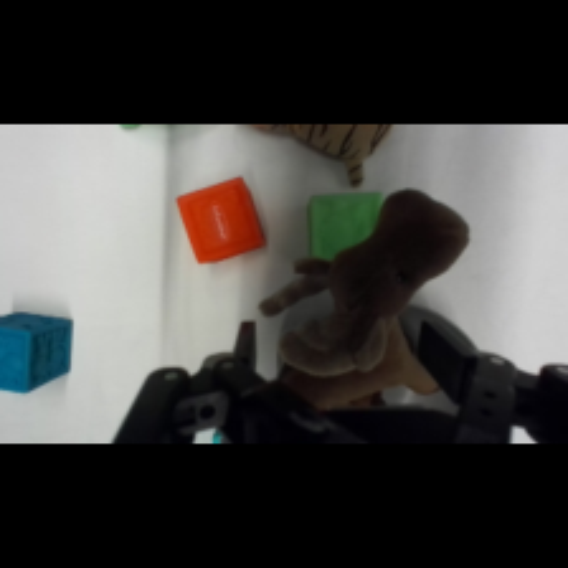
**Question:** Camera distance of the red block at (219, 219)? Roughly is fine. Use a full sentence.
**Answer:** In camera coordinates, the red block at (219, 219) has a depth of 0.24 metres.

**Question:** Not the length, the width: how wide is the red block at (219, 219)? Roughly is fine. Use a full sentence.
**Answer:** A gripper closing on the red block at (219, 219) needs an opening of about 0.06 metres.

